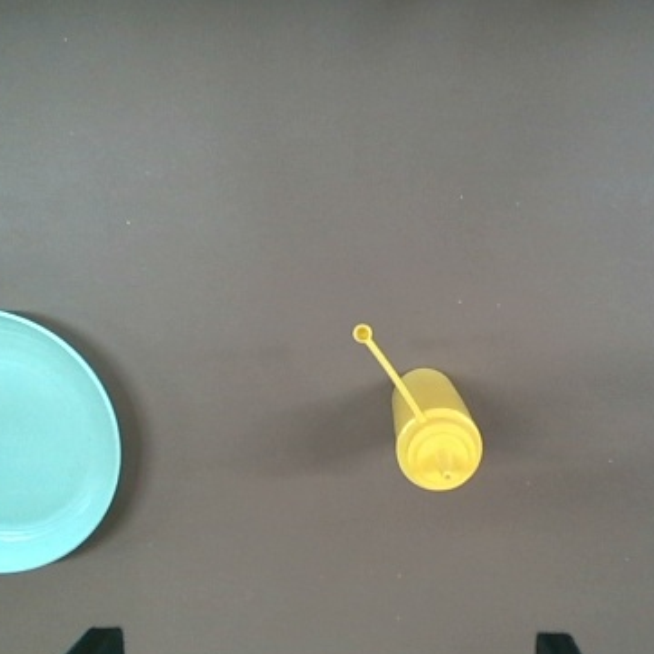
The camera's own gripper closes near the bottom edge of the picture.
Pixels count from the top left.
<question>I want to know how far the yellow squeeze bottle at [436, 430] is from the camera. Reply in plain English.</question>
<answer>The distance from the camera to the yellow squeeze bottle at [436, 430] is 37.6 cm.</answer>
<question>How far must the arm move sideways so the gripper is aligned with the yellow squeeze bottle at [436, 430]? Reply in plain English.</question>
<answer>Lining my fingers up with the yellow squeeze bottle at [436, 430] takes a sideways move of 4.2 cm to the right.</answer>
